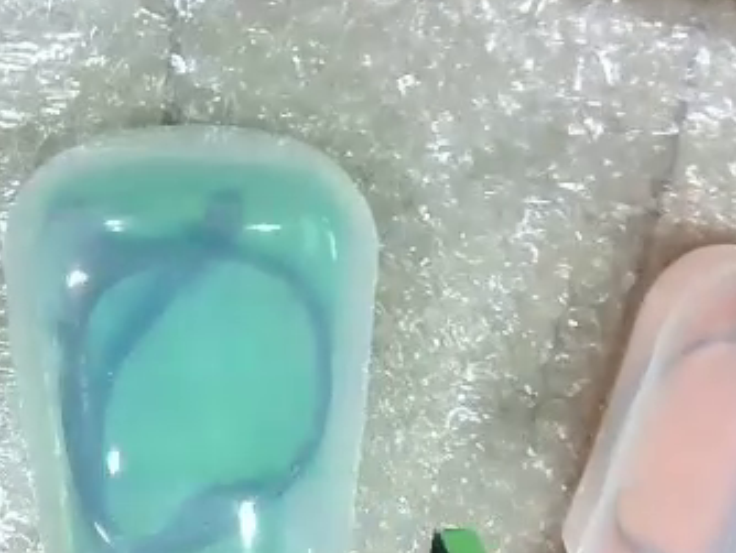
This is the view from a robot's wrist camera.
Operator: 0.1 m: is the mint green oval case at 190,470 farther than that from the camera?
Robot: Yep
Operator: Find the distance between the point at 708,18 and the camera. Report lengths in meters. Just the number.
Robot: 0.126
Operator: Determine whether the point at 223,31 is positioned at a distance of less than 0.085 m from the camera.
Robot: Nope
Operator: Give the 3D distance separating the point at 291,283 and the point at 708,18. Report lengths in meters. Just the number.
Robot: 0.086
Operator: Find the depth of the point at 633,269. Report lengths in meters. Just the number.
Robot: 0.149
